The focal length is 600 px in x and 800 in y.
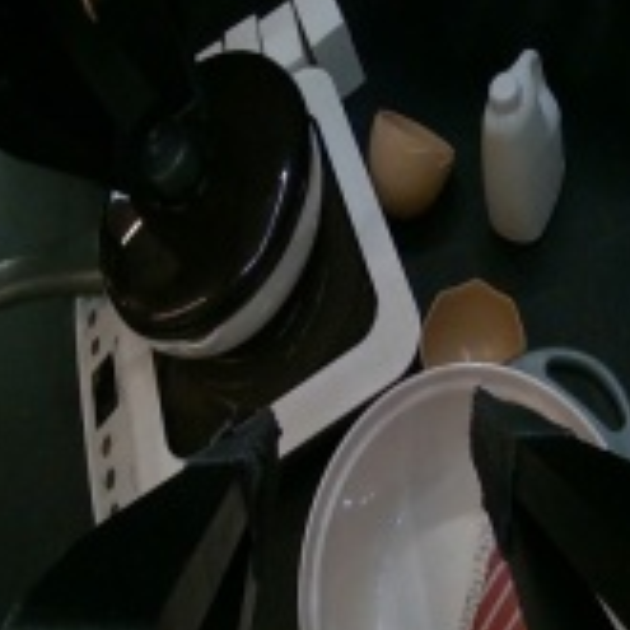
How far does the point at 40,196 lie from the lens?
43.4cm

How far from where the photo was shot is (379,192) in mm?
284

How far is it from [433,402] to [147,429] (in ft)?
0.462

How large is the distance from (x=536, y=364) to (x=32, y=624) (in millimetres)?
196

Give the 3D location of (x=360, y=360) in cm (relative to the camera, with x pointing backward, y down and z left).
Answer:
(-24.8, 1.4, -1.9)

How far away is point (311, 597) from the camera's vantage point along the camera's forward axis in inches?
8.06

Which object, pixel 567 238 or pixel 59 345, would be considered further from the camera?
pixel 59 345

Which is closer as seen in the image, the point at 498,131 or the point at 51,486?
the point at 498,131

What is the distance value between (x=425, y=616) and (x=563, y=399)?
0.266 ft

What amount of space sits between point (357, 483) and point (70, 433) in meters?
0.203

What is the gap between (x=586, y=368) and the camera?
0.737 feet

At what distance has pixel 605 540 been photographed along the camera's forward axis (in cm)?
8.5

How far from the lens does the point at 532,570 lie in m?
0.115

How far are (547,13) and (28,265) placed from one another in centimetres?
28.9

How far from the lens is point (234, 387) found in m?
0.270

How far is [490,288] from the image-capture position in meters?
0.247

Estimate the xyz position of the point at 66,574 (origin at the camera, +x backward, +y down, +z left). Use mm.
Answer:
(-83, 27, 34)

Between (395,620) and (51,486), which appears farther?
(51,486)

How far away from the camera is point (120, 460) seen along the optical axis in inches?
11.40

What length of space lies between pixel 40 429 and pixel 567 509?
0.333 meters

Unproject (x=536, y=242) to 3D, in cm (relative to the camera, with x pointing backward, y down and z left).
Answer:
(-26.1, -2.4, -9.8)
